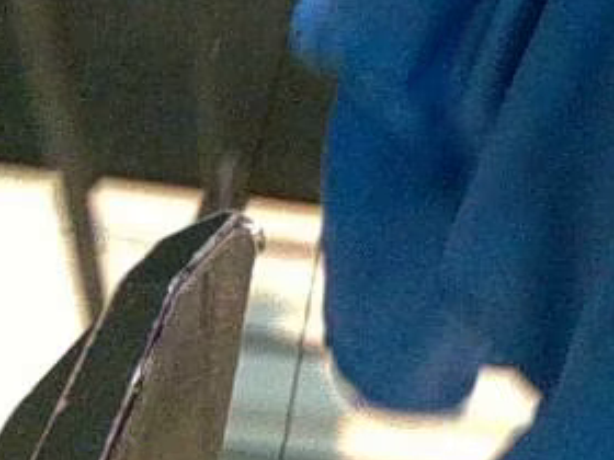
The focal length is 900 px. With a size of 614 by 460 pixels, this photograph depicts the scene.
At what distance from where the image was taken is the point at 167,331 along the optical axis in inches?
3.37

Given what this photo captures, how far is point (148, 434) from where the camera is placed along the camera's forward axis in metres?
0.081

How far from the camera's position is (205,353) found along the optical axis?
0.309ft

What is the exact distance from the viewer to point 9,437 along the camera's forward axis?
79 millimetres

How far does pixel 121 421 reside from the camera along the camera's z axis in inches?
3.06
